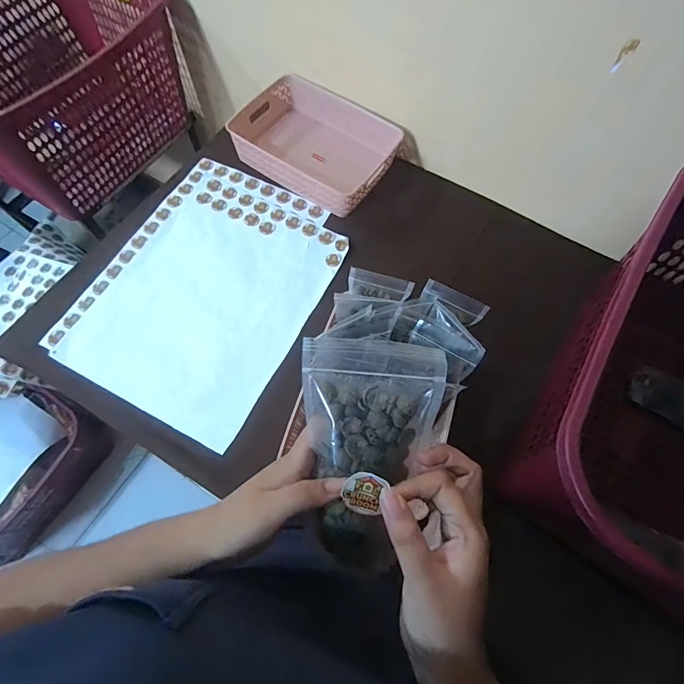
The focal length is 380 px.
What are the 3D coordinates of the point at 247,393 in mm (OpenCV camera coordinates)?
(-165, 90, 667)

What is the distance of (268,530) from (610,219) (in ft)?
2.788

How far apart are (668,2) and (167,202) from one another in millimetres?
999

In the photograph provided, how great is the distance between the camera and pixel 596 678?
0.511 m

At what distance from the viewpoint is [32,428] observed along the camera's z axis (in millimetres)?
1170

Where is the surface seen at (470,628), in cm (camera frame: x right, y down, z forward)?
(7.8, 17.4, 23.3)

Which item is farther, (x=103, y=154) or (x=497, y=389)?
(x=103, y=154)

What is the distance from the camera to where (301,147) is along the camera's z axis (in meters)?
0.884

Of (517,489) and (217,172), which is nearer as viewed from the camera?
(517,489)

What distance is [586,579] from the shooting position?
1.880 feet

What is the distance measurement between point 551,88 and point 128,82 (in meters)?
0.918

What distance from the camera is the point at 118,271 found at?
746 mm

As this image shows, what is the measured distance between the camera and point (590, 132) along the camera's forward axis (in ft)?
2.517

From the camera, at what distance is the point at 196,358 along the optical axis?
68.6 cm

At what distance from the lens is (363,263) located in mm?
864

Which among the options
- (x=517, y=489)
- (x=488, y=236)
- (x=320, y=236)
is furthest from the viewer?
(x=488, y=236)

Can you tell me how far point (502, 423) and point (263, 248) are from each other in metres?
0.603

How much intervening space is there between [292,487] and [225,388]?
0.446m

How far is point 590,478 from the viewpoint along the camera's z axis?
2.249 feet

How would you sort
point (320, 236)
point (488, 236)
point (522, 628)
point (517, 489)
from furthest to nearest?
point (488, 236) → point (320, 236) → point (517, 489) → point (522, 628)

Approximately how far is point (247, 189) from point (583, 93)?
70.7 cm

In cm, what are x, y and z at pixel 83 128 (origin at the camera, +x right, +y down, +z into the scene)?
(-56.7, -46.8, 84.0)
